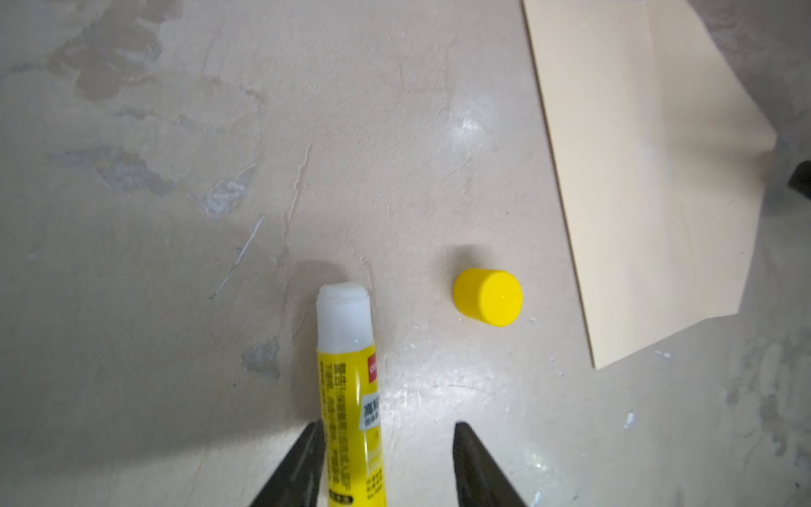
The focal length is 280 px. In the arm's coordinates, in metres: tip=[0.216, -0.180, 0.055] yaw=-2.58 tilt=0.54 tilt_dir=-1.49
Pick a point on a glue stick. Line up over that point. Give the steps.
Glue stick: at (347, 365)
Going straight down, the gripper lands at: (373, 380)
Gap right in the image ≈ -0.010 m
Gap up in the image ≈ 0.007 m
Image right, in the arm's axes = (cos(yaw), sin(yaw)) = (cos(-2.58), sin(-2.58)) = (-0.846, -0.533)
Image up, in the arm's axes = (-sin(yaw), cos(yaw)) = (0.533, -0.846)
Move = gap right × image right + gap up × image up = -0.010 × (-0.846, -0.533) + 0.007 × (0.533, -0.846) = (0.012, -0.001) m
New position = tip + move = (0.216, -0.180) + (0.012, -0.001) = (0.228, -0.181) m
Distance to move = √(0.012² + (-0.001)²) = 0.012 m
Already lined up (within 0.02 m)? 0.012 < 0.02, so yes
